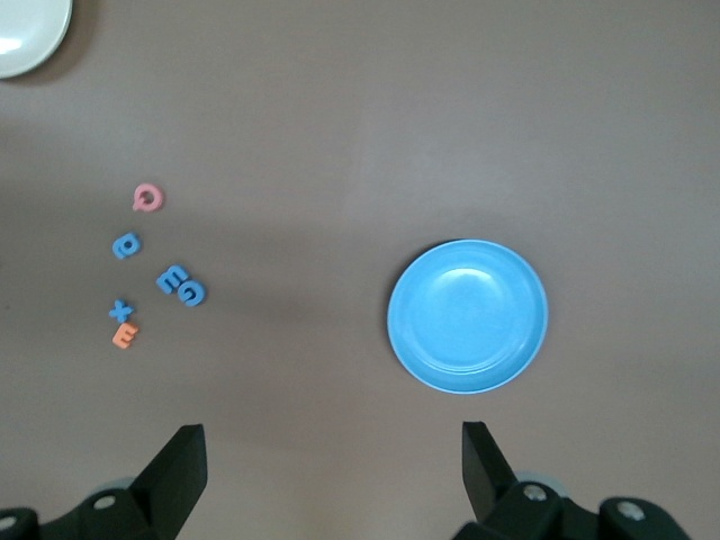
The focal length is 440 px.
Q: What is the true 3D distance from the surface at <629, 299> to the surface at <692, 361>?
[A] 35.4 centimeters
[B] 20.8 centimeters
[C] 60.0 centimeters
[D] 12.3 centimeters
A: D
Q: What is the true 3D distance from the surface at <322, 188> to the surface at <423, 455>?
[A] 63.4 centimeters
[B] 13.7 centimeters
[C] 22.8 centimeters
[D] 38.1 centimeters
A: D
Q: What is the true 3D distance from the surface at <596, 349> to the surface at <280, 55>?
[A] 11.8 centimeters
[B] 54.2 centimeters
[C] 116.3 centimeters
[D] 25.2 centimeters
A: B
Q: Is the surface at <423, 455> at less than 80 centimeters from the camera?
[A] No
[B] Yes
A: B
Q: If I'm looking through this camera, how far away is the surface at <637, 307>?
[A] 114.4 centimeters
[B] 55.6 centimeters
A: B
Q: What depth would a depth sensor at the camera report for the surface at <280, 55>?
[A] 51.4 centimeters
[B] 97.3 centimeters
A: A
